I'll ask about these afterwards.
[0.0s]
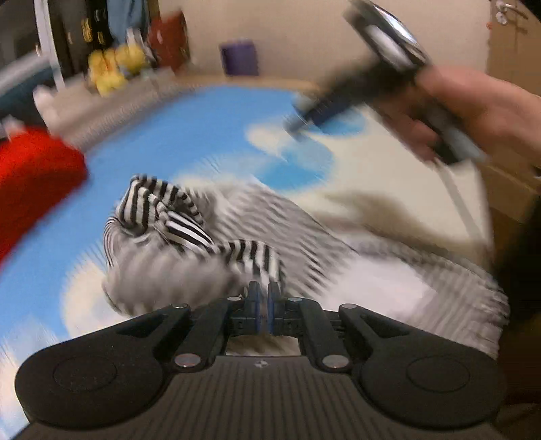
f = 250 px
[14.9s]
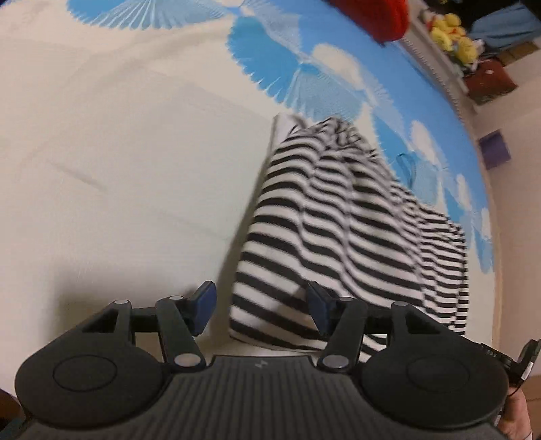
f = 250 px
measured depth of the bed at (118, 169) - 15.8 centimetres.
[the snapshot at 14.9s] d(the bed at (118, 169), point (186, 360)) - 15.1 centimetres.
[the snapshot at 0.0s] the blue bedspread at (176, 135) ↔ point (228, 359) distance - 82.7 centimetres.
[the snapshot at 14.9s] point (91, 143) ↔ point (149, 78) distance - 8.5 centimetres.
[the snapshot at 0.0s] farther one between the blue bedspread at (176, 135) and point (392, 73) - The blue bedspread at (176, 135).
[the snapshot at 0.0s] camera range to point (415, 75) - 14.5 centimetres.
